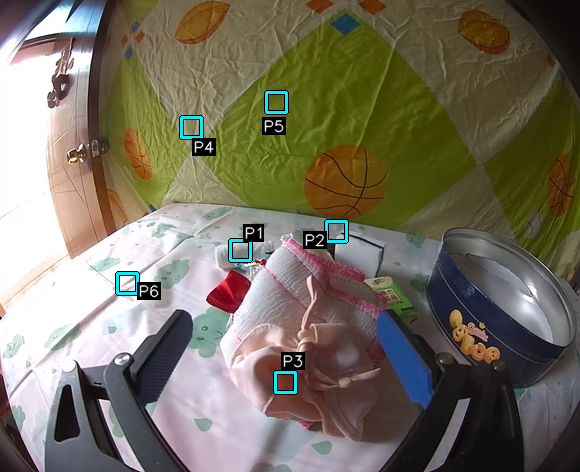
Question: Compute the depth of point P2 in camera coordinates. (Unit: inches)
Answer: 15.7

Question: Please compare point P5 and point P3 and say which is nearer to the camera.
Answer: point P3

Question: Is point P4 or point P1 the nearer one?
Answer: point P1

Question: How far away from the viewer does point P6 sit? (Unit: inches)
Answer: 9.9

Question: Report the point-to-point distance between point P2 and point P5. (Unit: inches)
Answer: 10.1

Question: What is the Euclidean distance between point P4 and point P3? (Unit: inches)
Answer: 18.9

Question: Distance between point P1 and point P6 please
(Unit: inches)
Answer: 6.8

